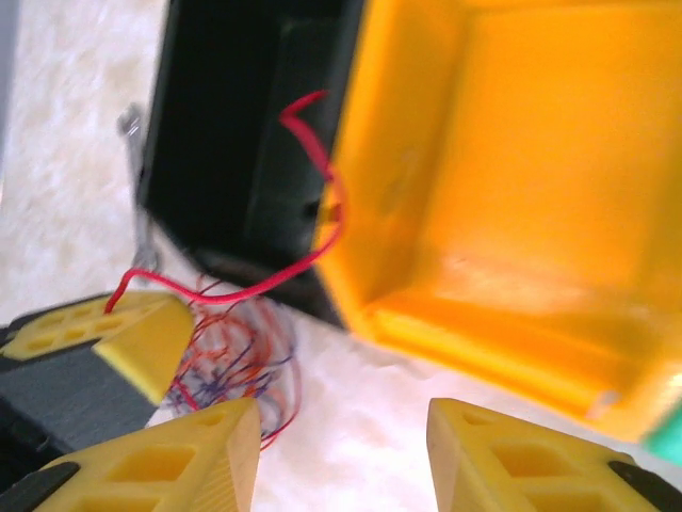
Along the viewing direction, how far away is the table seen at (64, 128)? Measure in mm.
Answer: The depth is 414 millimetres.
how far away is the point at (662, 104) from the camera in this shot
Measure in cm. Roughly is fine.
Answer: I'd say 17 centimetres.
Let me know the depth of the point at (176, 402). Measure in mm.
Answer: Approximately 305 millimetres.
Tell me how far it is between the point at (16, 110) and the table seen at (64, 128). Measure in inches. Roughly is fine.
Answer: Looks like 4 inches.
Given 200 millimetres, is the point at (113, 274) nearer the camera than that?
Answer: no
